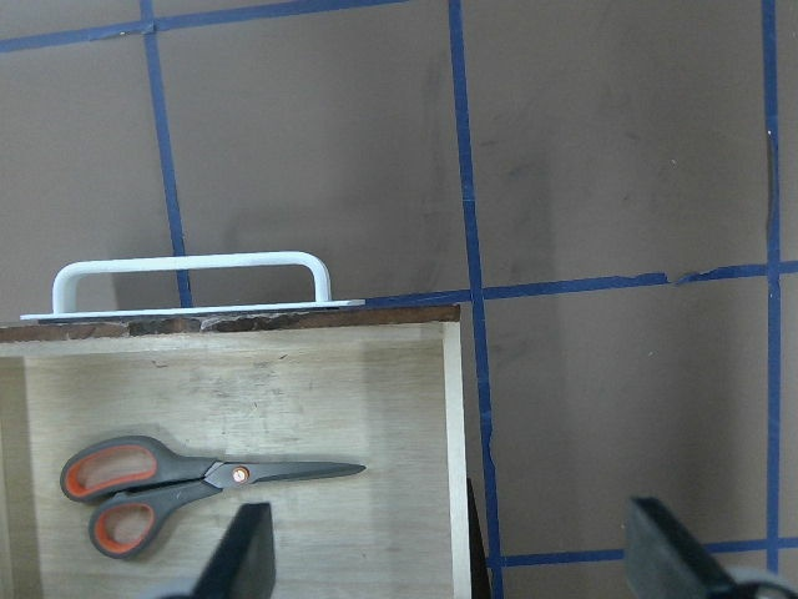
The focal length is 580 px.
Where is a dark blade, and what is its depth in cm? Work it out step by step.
Pixel: (228, 474)
Opposite edges: (206, 475), (358, 472)
Span in the image = √((358 − 206)² + (475 − 472)²) = 152 px
Physical span ≈ 10.0 cm
Depth = focal length × physical span ÷ span in the image = 580 × 10.0 ÷ 152 = 38.2 cm
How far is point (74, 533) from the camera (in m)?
0.390
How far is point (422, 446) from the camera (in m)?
0.377
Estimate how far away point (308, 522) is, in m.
0.381
